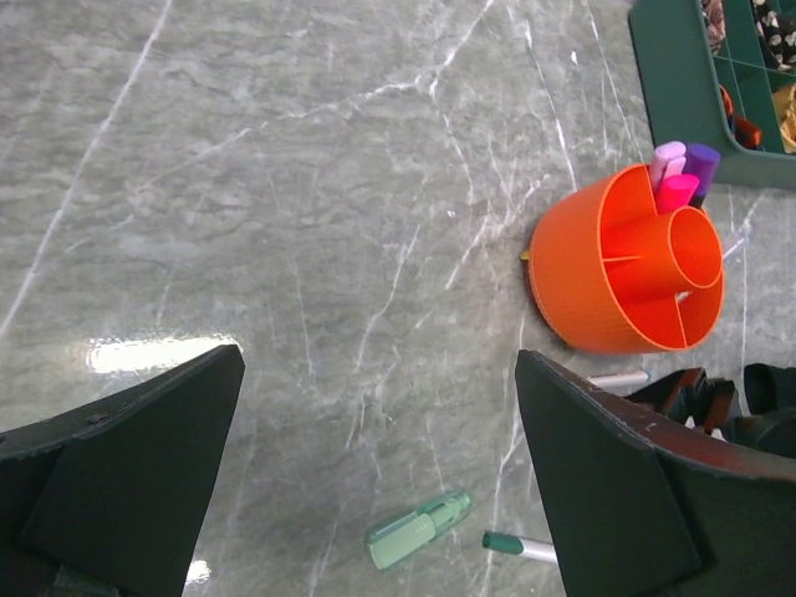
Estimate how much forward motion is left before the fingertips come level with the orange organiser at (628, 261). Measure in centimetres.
Roughly 18.1 centimetres.
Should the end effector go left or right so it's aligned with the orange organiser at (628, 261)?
Right!
